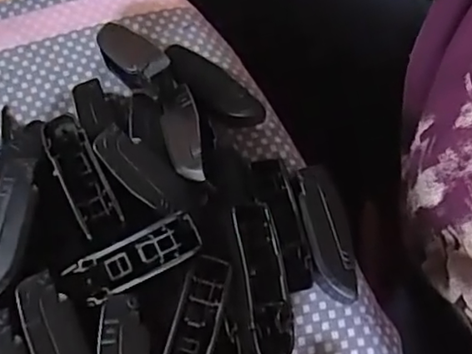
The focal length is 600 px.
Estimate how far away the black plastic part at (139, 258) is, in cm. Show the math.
Edge pixels: (67, 293), (197, 229)
True size ~ 5.4 cm
Size in the image = sqrt((197 - 67)**2 + (293 - 229)**2) = 145 px
Distance = focal length * true size / size in the image = 600 * 5.4 / 145 = 22.3 cm
